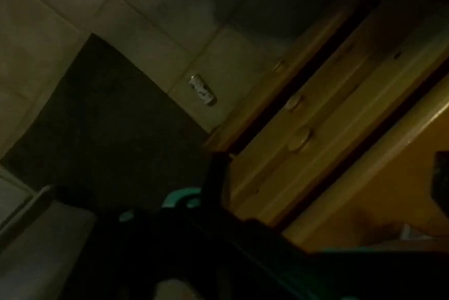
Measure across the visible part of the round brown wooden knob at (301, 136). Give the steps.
Actual span ≈ 4.5 cm
Endpoints: (288, 150), (310, 128)
Span in pixels = √((310 - 288)² + (150 - 128)²) = 31 px
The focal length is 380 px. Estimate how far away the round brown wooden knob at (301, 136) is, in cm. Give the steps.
Depth = focal length × actual span / span in pixels = 380 × 4.5 / 31 = 55.2 cm
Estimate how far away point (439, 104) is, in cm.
35.3
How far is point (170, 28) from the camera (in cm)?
116.8
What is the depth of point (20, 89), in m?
1.238
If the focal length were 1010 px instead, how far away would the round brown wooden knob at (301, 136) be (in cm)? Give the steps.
Depth = focal length × actual span / span in pixels = 1010 × 4.5 / 31 = 146.6 cm
